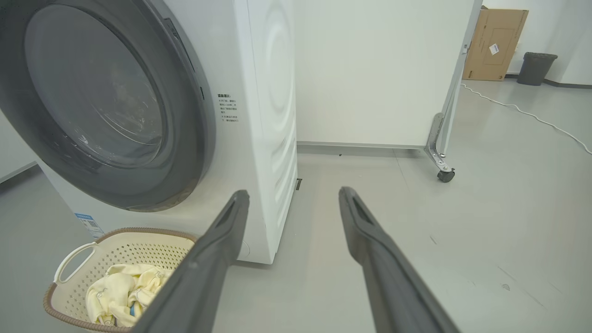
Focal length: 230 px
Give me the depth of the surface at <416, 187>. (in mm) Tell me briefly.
Close to 909 millimeters.
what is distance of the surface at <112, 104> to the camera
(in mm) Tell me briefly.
Roughly 481 millimeters from the viewpoint.
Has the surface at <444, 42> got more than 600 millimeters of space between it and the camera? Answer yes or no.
yes
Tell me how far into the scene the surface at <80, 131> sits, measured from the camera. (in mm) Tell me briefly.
Roughly 495 millimeters from the viewpoint.
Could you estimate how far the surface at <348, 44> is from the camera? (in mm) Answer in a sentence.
That's 869 millimeters.
